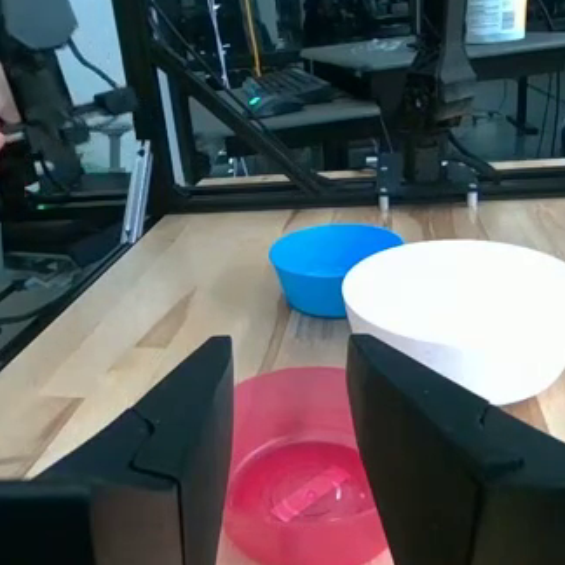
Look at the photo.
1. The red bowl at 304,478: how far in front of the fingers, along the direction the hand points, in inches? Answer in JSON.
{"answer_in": 6}
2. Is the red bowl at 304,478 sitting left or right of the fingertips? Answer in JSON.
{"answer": "right"}
